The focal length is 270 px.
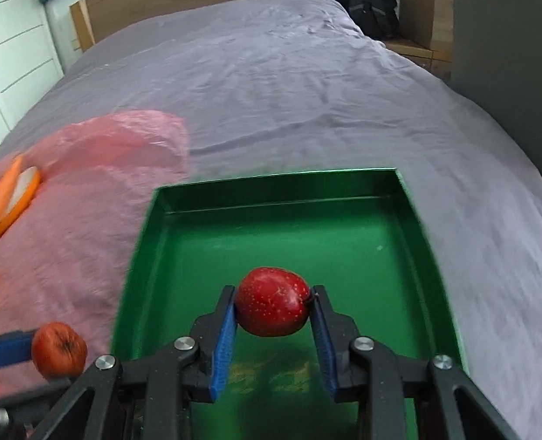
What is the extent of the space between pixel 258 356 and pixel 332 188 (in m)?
0.150

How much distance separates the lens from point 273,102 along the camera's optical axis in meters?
0.380

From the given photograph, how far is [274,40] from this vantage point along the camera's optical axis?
67.7 cm

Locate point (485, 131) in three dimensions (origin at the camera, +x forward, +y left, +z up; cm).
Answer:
(28.2, -31.1, 13.0)

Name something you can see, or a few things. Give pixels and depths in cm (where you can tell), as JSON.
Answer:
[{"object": "purple cover", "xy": [303, 83], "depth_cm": 42.3}, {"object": "carrot", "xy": [1, 196]}, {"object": "grey chair", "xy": [534, 62]}, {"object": "pink blanket", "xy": [63, 214], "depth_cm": 25.3}]

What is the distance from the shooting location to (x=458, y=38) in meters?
0.337

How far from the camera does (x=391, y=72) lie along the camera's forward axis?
0.434m

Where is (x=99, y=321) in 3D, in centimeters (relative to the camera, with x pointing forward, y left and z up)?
(17.3, 13.8, -8.1)

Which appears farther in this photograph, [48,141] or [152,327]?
[48,141]

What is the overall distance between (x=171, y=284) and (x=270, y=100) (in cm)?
31.0

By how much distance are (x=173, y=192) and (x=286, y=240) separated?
110 millimetres

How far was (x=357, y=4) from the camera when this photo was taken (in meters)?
0.983

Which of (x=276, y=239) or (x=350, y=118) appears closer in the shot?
(x=276, y=239)

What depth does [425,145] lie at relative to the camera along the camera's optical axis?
0.273 meters

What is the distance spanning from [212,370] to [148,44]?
121.8 centimetres

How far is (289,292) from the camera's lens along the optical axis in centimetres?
10.4

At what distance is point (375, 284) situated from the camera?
18.1cm

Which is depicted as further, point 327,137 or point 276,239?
point 327,137
